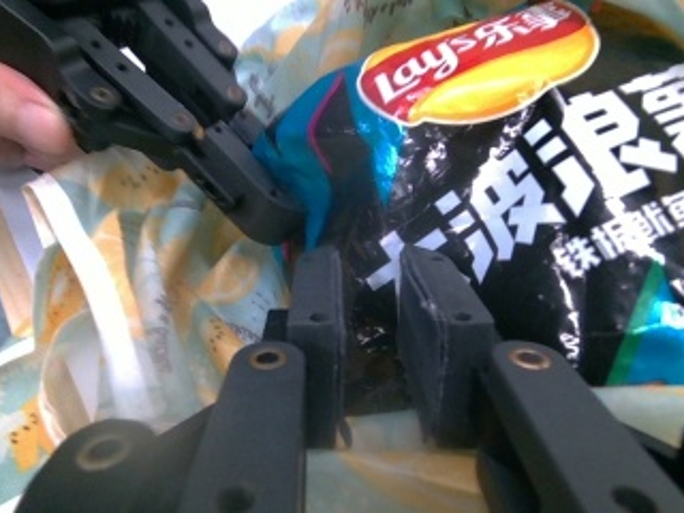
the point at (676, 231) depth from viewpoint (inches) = 3.4
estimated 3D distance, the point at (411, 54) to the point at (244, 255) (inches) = 3.7
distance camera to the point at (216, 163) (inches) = 5.7
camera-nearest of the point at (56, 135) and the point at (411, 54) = point at (411, 54)
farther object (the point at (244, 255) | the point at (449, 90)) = point at (244, 255)
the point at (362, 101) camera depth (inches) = 4.4
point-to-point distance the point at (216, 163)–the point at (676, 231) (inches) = 4.7
